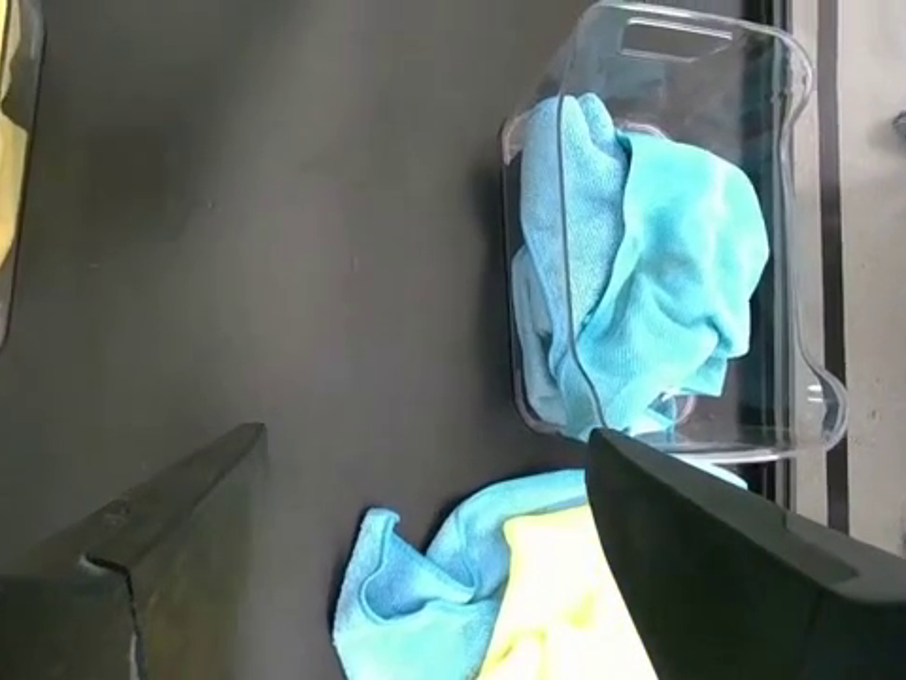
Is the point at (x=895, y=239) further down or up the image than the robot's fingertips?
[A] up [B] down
A
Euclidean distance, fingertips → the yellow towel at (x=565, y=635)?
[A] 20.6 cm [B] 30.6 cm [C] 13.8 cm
B
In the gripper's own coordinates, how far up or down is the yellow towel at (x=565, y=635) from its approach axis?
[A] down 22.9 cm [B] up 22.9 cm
A
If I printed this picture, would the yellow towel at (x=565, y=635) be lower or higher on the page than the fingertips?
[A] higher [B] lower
B
